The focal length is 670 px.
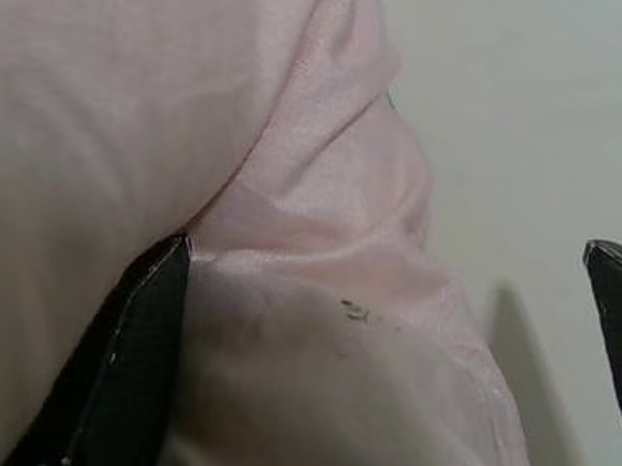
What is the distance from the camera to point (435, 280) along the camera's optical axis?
0.121 m

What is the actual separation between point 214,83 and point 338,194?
0.097ft

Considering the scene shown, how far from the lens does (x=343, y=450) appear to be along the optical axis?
3.40 inches

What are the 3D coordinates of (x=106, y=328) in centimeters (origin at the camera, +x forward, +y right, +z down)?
(7.8, -2.3, 1.1)

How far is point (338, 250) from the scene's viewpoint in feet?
0.368

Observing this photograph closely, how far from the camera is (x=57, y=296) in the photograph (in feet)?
0.266

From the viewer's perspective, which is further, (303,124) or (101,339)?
(303,124)

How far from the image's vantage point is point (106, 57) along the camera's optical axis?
84 mm

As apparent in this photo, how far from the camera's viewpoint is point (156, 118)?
9.2 centimetres

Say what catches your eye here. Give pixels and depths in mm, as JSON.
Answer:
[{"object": "pink fabric", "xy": [320, 332], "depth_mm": 96}]

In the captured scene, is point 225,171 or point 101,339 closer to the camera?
point 101,339

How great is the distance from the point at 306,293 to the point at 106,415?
3.5 cm

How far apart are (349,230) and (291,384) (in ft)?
0.105

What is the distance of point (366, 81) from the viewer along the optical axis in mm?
127

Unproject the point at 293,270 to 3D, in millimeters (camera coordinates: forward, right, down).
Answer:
(106, -3, 6)

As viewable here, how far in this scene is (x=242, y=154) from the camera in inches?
4.26

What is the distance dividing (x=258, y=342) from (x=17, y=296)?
34 mm
